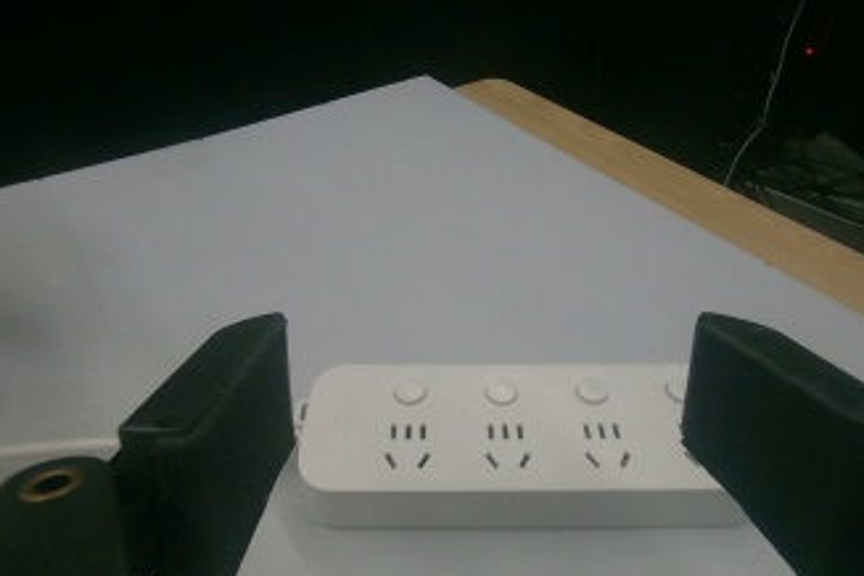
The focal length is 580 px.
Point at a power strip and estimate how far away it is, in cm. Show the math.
Position in the image: (500, 453)
Opposite edges: (523, 365), (523, 524)
Size in the image = 524 - 365 = 159 px
Real size ~ 7.1 cm
Depth = focal length * real size / size in the image = 580 * 7.1 / 159 = 25.9 cm
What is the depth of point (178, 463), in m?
0.06
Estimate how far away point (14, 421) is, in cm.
28.6
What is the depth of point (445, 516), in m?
0.24
